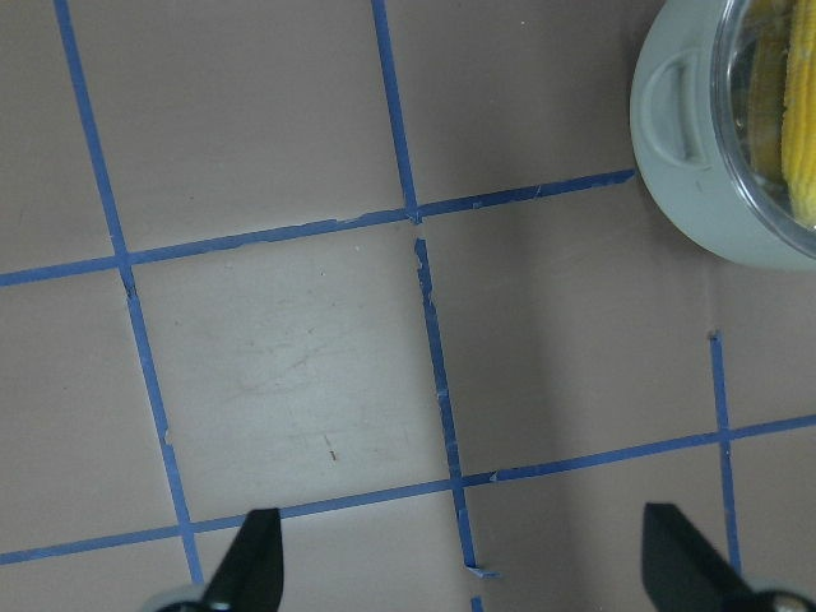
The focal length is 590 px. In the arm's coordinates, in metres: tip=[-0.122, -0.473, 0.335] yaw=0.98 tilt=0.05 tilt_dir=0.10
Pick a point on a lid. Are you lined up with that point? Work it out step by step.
Lid: at (760, 102)
Spot straight below the gripper: (412, 317)
Gap right in the picture ≈ 0.241 m
Gap up in the picture ≈ 0.159 m
Picture right, in the arm's axes = (cos(yaw), sin(yaw)) = (cos(0.98), sin(0.98)) = (0.557, 0.830)
Picture up, in the arm's axes = (-sin(yaw), cos(yaw)) = (-0.830, 0.557)
Move = gap right × picture right + gap up × picture up = 0.241 × (0.557, 0.830) + 0.159 × (-0.830, 0.557) = (0.002, 0.289) m
New position = tip + move = (-0.122, -0.473) + (0.002, 0.289) = (-0.120, -0.184) m
Length of the move = √(0.002² + 0.289²) = 0.289 m
Lined up (within 0.02 m)? 0.289 ≥ 0.02, so no
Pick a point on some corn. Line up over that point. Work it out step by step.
Corn: at (794, 147)
Spot straight below the gripper: (412, 317)
Gap right in the picture ≈ 0.263 m
Gap up in the picture ≈ 0.128 m
Picture right, in the arm's axes = (cos(yaw), sin(yaw)) = (cos(0.98), sin(0.98)) = (0.557, 0.830)
Picture up, in the arm's axes = (-sin(yaw), cos(yaw)) = (-0.830, 0.557)
Move = gap right × picture right + gap up × picture up = 0.263 × (0.557, 0.830) + 0.128 × (-0.830, 0.557) = (0.040, 0.290) m
New position = tip + move = (-0.122, -0.473) + (0.040, 0.290) = (-0.082, -0.183) m
Length of the move = √(0.040² + 0.290²) = 0.293 m
Lined up already (within 0.02 m)? 0.293 ≥ 0.02, so no
